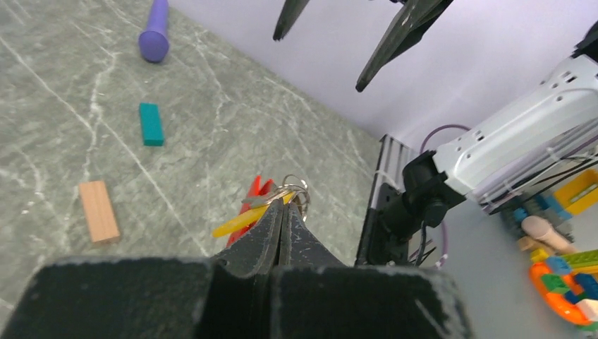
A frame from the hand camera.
> which one is more distant the surface at <41, 220> or the surface at <489, 33>
the surface at <489, 33>
> The surface at <275, 223> and the surface at <139, 82>: which is further from the camera?
The surface at <139, 82> lies farther out.
> Which object lies further away from the lens, the surface at <219, 36> or the surface at <218, 212>?
It would be the surface at <219, 36>.
> Give me the direct distance from the surface at <41, 220> to the surface at <219, 36>.
Best guess: 57.9 centimetres.
> Check: the surface at <342, 94> nearer than 40 centimetres to camera?
No
> Now find how far the surface at <489, 33> is from the surface at <218, 212>.
roughly 58.6 centimetres
